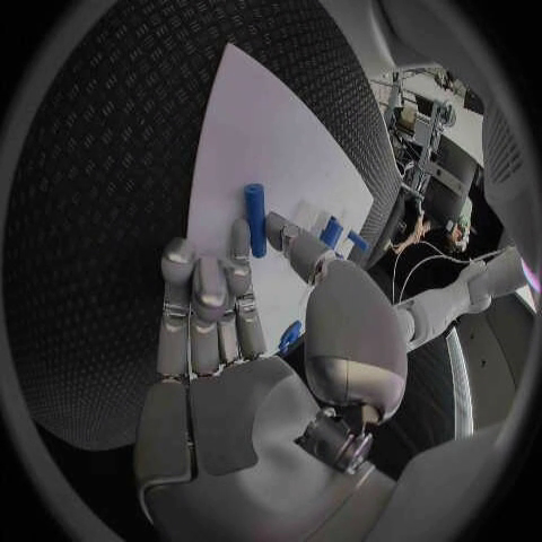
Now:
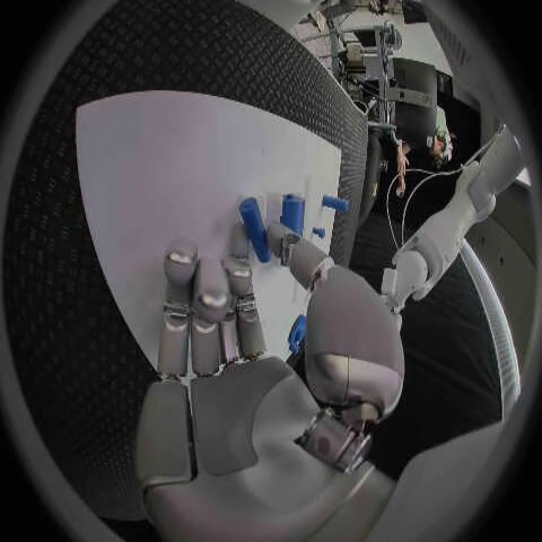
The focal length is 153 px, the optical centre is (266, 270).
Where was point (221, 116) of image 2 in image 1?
[310, 129]
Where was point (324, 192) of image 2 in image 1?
[351, 226]
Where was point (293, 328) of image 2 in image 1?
[288, 328]
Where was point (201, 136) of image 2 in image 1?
[294, 134]
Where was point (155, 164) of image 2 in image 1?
[259, 133]
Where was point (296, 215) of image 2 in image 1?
[333, 236]
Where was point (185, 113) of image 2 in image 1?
[290, 110]
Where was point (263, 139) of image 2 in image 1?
[328, 162]
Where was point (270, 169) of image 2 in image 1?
[324, 187]
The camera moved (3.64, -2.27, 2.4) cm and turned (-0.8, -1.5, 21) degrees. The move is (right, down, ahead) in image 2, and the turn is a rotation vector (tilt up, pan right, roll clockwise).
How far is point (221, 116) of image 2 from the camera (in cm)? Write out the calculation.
Same point in image 1: (310, 129)
Lens distortion: too large to triangulate
Depth ≈ 9.0 cm
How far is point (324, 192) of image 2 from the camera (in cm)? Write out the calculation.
Same point in image 1: (351, 226)
Lens distortion: too large to triangulate
Depth ≈ 24.8 cm
